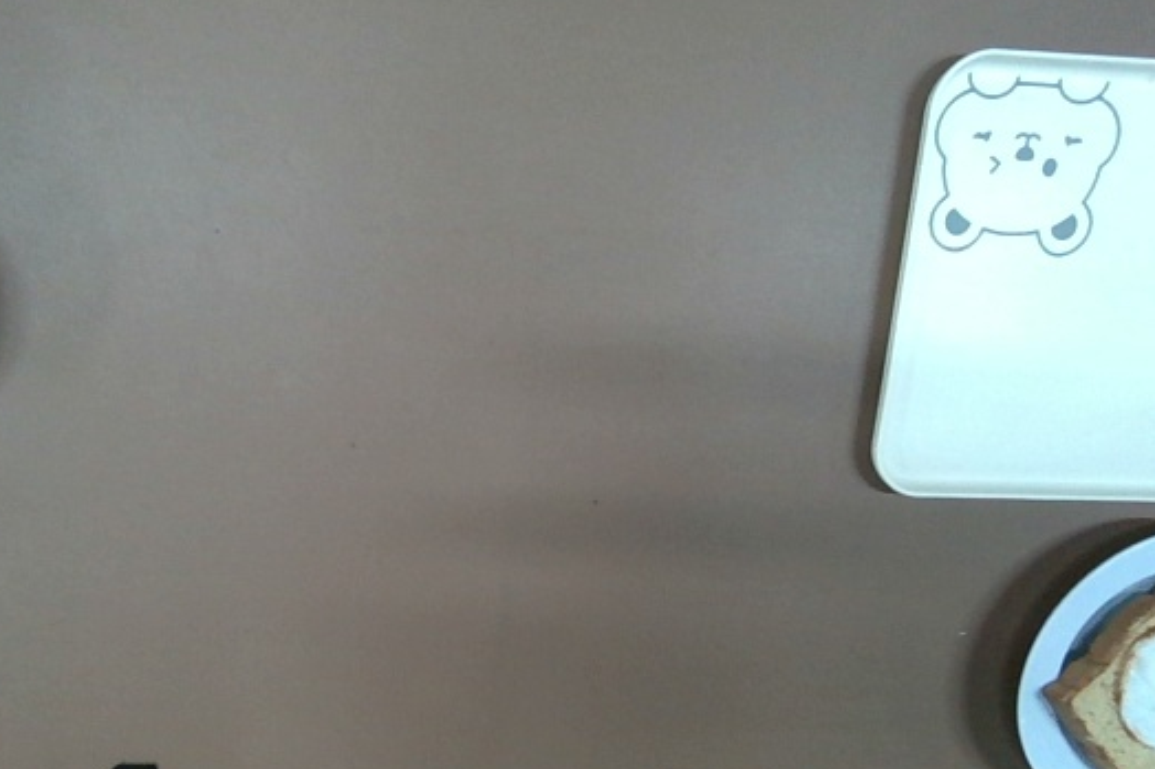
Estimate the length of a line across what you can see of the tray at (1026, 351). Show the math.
Actual size ≈ 27.4 cm
Opposite edges: (1019, 51), (1019, 496)
Size in the image = 496 − 51 = 445 px
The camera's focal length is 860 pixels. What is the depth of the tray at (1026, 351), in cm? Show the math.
Distance = focal length × actual size ÷ size in the image = 860 × 27.4 ÷ 445 = 53.0 cm
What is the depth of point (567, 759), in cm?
59.2
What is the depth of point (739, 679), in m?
0.587
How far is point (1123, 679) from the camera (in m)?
0.554
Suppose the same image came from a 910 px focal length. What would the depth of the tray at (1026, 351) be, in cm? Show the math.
Distance = focal length × actual size ÷ size in the image = 910 × 27.4 ÷ 445 = 56.0 cm
